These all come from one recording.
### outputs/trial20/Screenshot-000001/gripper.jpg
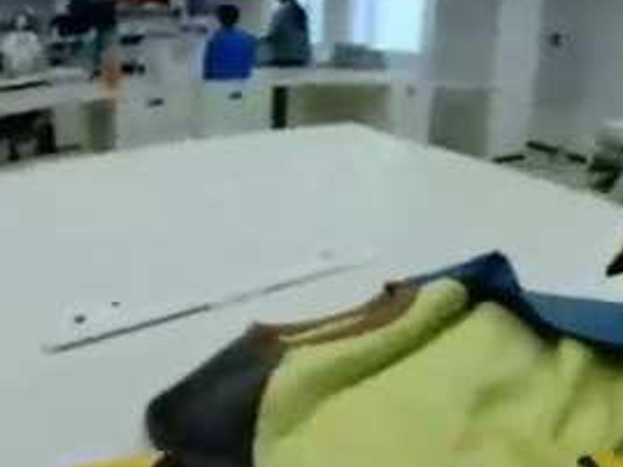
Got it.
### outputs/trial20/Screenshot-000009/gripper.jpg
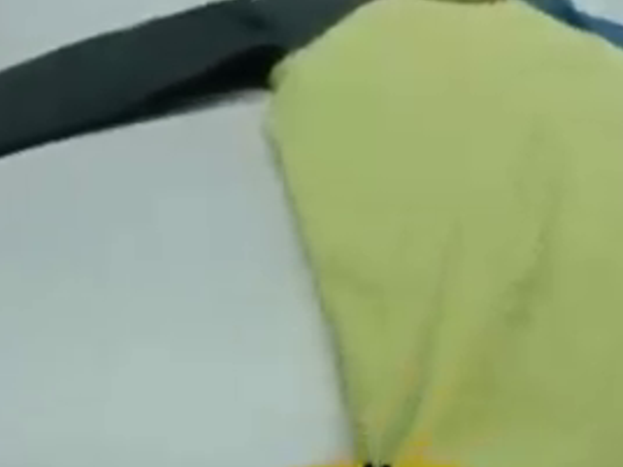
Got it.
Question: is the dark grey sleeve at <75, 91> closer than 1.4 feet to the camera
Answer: Yes

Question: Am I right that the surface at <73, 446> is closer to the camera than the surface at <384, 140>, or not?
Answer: Yes

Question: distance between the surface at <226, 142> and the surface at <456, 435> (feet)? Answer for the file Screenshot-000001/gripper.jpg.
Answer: ~2.5 feet

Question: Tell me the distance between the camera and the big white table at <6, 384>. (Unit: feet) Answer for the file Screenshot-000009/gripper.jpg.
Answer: ~0.5 feet

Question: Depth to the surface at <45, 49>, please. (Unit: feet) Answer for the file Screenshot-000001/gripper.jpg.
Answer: ~14.8 feet

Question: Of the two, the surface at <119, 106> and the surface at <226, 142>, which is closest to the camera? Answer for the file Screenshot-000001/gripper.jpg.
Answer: The surface at <226, 142>

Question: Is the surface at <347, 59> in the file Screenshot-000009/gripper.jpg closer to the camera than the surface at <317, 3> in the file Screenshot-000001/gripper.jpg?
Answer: Yes

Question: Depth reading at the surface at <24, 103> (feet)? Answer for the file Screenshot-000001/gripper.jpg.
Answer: ~6.5 feet

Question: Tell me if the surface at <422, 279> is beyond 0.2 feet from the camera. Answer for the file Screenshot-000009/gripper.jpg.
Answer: Yes

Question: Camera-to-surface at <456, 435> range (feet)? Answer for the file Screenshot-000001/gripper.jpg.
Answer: ~0.8 feet

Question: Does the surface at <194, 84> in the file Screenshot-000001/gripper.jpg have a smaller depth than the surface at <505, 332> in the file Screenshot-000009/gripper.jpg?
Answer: No

